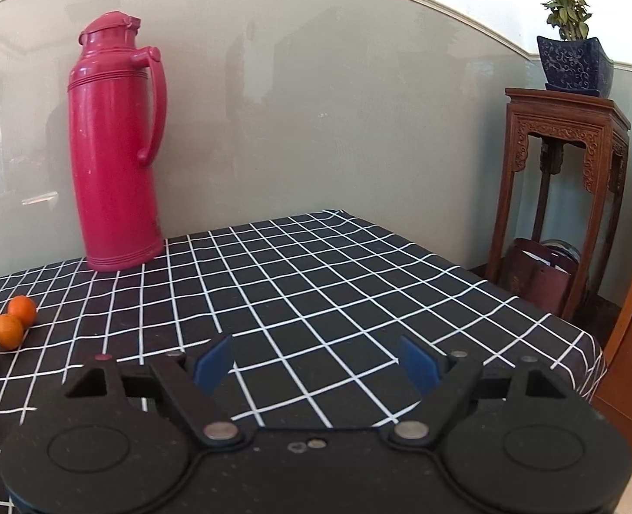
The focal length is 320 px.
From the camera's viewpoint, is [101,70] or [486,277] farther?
[486,277]

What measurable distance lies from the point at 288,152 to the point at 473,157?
22.54 inches

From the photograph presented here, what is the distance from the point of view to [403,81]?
0.652 m

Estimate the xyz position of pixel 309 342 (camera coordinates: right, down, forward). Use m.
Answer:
(-0.006, 0.073, 0.270)

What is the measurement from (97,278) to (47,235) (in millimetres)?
191

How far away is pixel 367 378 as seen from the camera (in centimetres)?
22.7

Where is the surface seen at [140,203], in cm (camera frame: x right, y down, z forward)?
(-24.7, -7.5, 40.6)

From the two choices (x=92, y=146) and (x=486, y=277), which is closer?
(x=92, y=146)

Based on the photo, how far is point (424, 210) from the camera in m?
0.802

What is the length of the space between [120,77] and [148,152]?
0.117 metres

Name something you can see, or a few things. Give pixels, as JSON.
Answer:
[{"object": "dark blue plant pot", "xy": [574, 64]}, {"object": "carved wooden stand", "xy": [598, 203]}]

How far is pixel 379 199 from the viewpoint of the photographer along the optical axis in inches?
28.53

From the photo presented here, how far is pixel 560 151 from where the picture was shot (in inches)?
30.23

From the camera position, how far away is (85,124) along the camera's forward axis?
0.330 metres

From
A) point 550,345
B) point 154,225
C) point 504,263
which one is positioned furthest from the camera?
point 504,263

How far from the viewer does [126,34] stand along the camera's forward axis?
314mm

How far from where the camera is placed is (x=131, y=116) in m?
0.357

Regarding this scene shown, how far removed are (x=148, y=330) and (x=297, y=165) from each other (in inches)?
17.03
